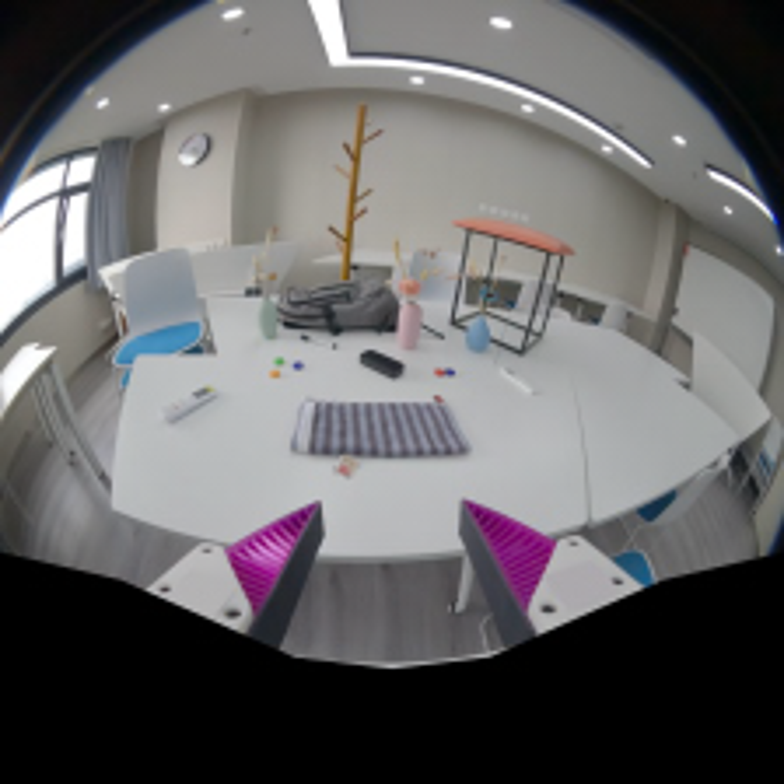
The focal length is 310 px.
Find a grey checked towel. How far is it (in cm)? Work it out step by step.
Position in the image: (379, 428)
Endpoints: (295, 428), (456, 428)
Span in the image = 456 − 295 = 161 px
True span ≈ 35.1 cm
Depth = focal length × true span / span in the image = 310 × 35.1 / 161 = 67.6 cm
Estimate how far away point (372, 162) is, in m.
2.321
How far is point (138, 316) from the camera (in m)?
1.058
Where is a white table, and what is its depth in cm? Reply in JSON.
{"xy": [211, 474], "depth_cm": 48.9}
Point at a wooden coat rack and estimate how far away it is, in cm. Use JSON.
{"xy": [355, 176], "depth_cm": 126.3}
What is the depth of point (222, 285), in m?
1.685
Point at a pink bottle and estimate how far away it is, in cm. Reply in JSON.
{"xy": [407, 320], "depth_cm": 96.4}
